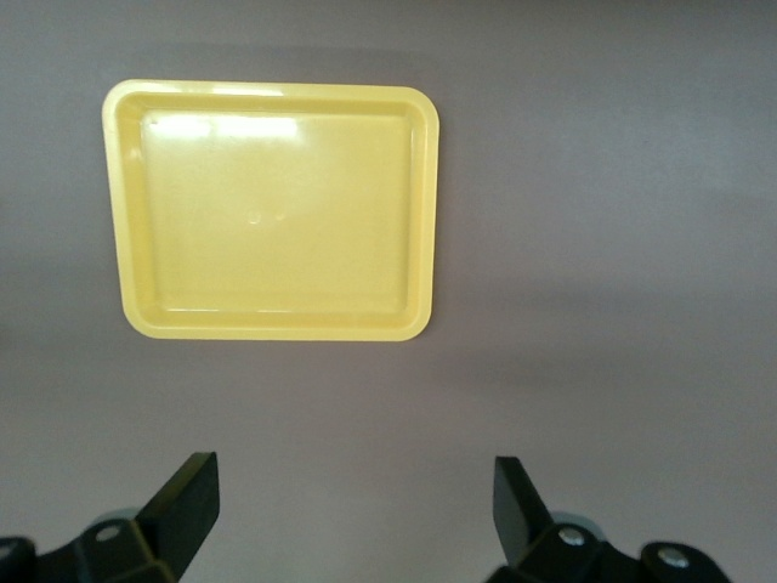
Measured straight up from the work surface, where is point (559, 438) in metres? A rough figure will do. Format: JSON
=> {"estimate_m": 0.00}
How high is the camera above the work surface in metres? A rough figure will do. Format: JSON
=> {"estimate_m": 0.53}
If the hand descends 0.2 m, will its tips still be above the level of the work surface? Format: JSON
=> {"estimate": true}
